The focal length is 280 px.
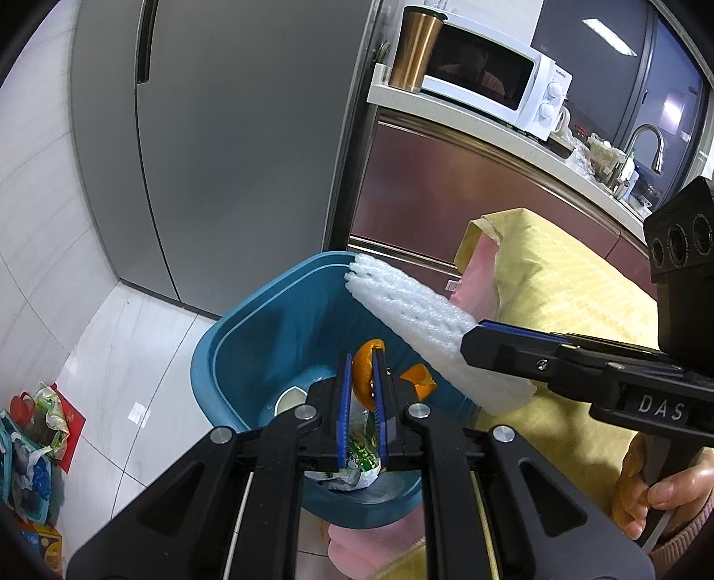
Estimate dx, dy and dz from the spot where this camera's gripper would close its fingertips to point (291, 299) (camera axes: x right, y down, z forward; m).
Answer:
(-0.063, -0.025, 0.120)

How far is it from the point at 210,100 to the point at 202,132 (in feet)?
0.251

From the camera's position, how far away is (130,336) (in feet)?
2.532

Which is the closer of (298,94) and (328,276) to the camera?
(328,276)

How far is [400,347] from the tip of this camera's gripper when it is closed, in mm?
164

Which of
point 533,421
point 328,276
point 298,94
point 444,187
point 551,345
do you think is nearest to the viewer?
point 551,345

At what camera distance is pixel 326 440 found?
0.232 feet

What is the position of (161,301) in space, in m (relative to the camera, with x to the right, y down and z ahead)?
(-0.808, 0.052, 0.913)

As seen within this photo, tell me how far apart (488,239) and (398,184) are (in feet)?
0.847

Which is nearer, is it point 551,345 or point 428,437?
point 428,437

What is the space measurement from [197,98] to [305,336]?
50.8 cm

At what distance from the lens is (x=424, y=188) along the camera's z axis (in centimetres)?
56.4

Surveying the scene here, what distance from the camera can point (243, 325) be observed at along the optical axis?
0.203m

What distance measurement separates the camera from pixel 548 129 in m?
0.547

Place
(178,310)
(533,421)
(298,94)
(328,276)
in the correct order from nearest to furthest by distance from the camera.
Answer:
(533,421)
(328,276)
(298,94)
(178,310)

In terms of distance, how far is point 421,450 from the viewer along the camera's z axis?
65mm

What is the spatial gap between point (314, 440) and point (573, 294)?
278 millimetres

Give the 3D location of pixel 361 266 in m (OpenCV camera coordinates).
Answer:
(0.001, -0.011, 0.131)

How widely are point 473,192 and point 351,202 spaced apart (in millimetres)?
285

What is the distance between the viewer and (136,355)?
736 mm

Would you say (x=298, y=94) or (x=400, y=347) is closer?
(x=400, y=347)

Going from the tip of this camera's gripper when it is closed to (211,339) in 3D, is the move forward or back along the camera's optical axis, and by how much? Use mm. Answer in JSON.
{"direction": "forward", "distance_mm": 41}

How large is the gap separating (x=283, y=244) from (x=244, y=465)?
1.942 ft

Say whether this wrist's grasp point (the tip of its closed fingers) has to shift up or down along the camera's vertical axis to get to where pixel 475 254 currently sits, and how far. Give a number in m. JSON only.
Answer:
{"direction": "up", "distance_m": 0.094}

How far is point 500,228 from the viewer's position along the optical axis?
0.380m

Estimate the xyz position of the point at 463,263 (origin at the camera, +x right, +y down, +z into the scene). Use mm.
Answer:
(191, -48, 478)

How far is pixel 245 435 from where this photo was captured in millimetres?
71
